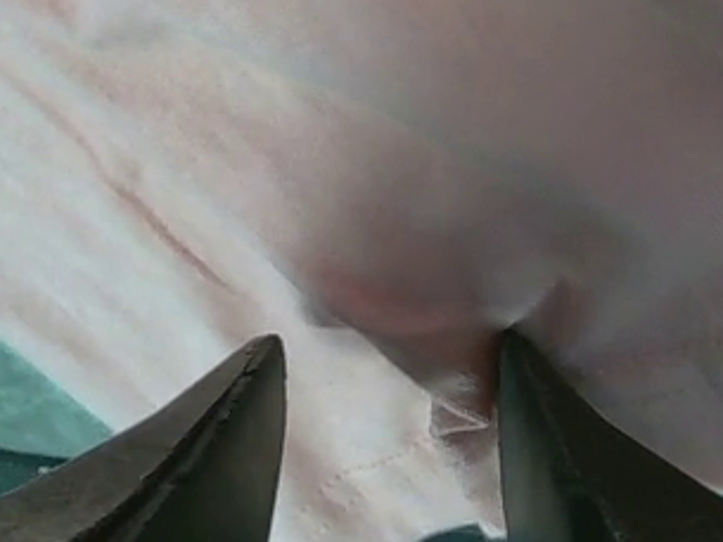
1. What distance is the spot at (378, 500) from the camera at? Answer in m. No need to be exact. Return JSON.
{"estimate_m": 0.20}
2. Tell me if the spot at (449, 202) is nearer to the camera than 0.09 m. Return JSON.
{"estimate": false}
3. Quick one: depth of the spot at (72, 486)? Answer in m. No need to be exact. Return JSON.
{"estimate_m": 0.09}
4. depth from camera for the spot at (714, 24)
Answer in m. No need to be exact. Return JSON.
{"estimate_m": 0.10}
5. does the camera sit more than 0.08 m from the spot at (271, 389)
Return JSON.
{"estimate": true}
